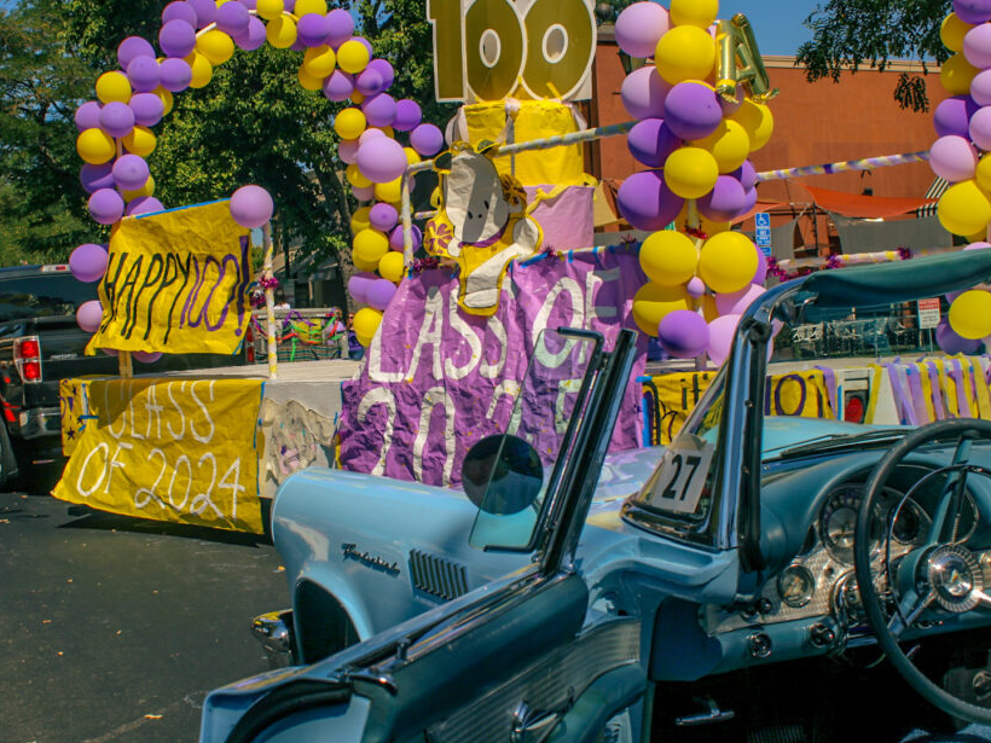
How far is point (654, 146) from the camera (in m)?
6.043
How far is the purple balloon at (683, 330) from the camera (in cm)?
578.1
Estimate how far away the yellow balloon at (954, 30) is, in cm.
766.8
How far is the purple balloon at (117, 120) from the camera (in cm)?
896.9
